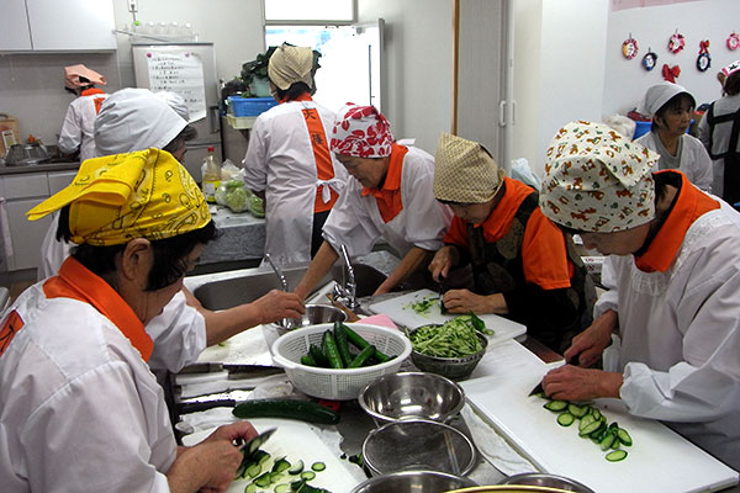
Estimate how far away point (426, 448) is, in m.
1.40
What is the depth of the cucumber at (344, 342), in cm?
178.9
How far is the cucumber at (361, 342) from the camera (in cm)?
183.0
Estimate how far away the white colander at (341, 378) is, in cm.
163.5
